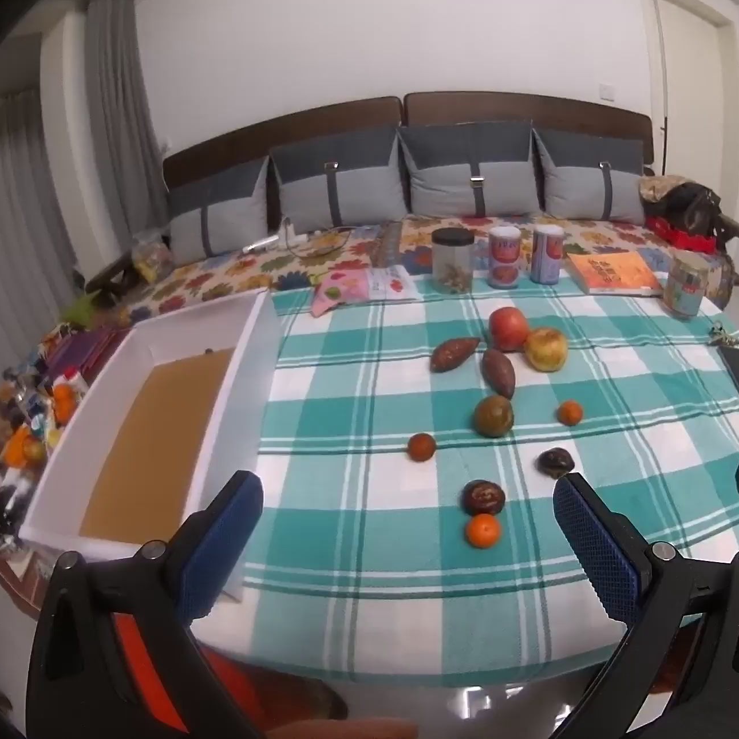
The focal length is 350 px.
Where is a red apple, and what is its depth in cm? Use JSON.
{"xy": [507, 321], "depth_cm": 50.5}
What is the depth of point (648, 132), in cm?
117.8
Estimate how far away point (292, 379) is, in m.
0.538
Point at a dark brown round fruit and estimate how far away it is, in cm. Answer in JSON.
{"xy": [482, 497], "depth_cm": 33.3}
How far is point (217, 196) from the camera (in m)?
1.297
